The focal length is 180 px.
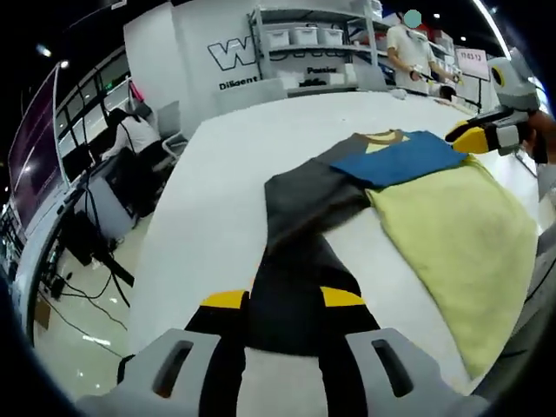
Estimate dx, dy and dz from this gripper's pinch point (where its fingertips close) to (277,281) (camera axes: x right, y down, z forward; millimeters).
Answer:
(-1, 11, 23)

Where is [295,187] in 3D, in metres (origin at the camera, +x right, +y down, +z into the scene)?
(0.018, -0.027, 0.240)

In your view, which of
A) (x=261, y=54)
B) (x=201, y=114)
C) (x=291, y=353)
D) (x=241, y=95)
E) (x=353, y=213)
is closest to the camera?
(x=291, y=353)

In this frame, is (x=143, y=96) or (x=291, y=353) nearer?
(x=291, y=353)

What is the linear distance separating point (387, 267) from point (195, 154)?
49.8cm

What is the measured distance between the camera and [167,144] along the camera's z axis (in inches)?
57.44

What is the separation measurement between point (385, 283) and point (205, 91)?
2.72m

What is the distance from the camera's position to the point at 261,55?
181.2cm

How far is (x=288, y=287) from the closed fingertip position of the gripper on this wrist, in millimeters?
23

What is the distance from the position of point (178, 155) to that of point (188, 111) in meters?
0.86

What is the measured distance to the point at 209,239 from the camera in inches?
8.05

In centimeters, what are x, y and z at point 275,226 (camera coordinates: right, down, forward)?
(-0.6, 1.8, 18.7)

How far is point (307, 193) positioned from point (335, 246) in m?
0.08

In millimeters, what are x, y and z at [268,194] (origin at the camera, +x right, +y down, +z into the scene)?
(-18, -18, 239)

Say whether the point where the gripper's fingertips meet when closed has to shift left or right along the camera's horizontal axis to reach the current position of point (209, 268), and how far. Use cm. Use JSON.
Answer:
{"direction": "left", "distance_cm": 7.2}

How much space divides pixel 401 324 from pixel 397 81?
1.79 meters

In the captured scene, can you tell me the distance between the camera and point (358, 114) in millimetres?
513

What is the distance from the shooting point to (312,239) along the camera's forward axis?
16.7cm

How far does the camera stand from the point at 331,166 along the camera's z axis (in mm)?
267

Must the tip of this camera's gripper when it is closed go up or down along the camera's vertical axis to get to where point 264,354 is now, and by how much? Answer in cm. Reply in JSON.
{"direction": "down", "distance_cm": 5.8}

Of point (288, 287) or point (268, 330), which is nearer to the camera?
point (268, 330)

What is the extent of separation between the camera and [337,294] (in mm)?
92

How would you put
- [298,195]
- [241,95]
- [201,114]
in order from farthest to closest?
1. [201,114]
2. [241,95]
3. [298,195]

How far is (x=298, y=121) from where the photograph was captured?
50.7 cm

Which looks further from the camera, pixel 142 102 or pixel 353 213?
pixel 142 102

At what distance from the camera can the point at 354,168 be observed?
0.24 meters

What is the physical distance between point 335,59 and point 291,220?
318.6 cm
